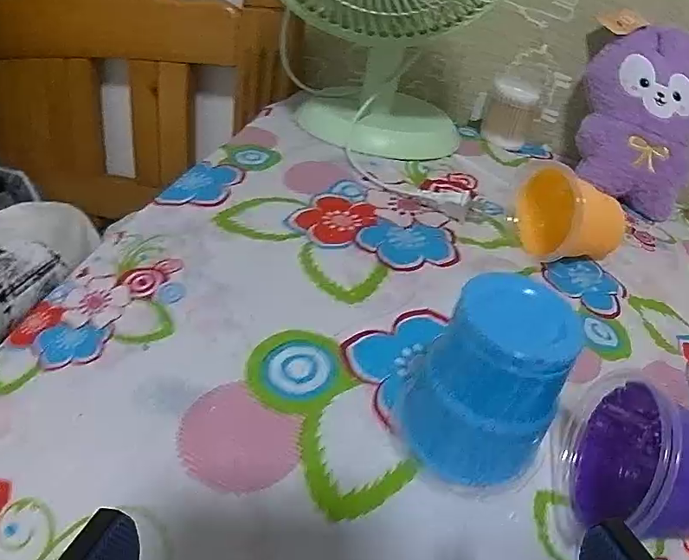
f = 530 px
I want to know how far the point at (376, 422) is from the camera. Measure in meters.

0.247 m

closer one? the wooden chair at pixel (109, 70) / the purple plush toy at pixel (646, 113)

the purple plush toy

Which is nearer to the camera, would you say: the orange cup at pixel (568, 213) or the blue cup at pixel (481, 390)?

the blue cup

Which object has the greater depth, the point at (343, 101) or the point at (28, 405)?

the point at (343, 101)

What's the depth of the point at (149, 476) in this frame? Measure in meters.

0.205 m

quick q: the point at (487, 84) farther from cam than the point at (100, 209)? (yes/no)

no

